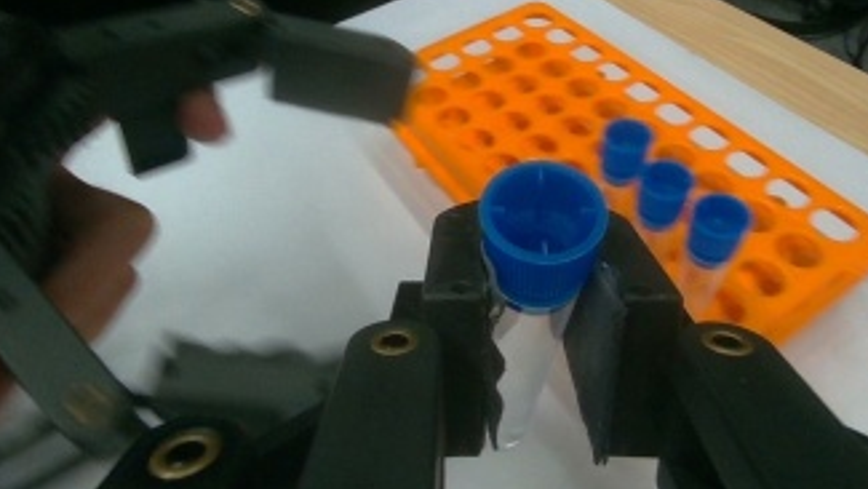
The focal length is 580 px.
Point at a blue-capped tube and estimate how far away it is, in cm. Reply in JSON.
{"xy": [719, 217], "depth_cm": 16.2}
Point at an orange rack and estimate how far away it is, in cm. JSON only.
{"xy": [522, 89], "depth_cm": 32.2}
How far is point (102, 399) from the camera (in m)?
0.094
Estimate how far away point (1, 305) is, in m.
0.098
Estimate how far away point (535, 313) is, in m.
0.086
